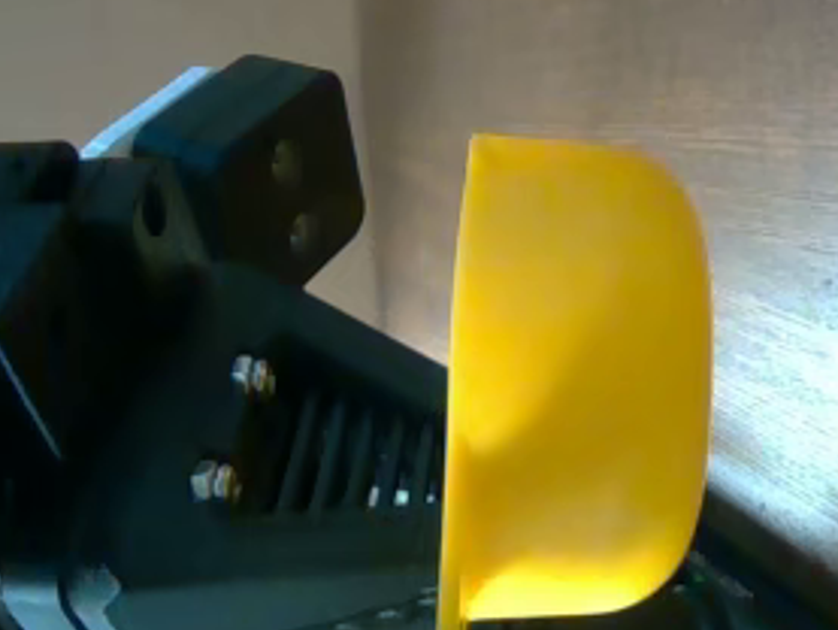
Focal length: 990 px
the scoop at (x=582, y=325) major axis length: 2.1 inches
the scoop at (x=582, y=325) camera distance: 4.1 inches
